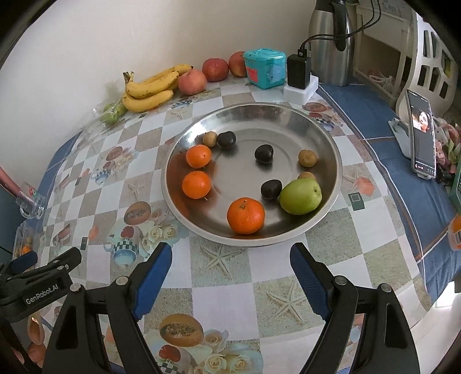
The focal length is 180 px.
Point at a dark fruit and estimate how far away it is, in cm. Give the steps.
Position in the image: (271, 188)
Opposite edges: (271, 179), (271, 199)
Apparent span = 199 − 179 = 20 px
Real span ≈ 2.2 cm
Depth = focal length × real span ÷ apparent span = 180 × 2.2 ÷ 20 = 19.8 cm
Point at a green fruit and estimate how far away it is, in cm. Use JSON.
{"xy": [300, 198], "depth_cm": 16.3}
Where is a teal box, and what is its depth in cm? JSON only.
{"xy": [266, 65], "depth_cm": 29.3}
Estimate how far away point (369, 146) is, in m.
0.227
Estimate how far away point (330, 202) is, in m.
0.162
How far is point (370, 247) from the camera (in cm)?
15.6
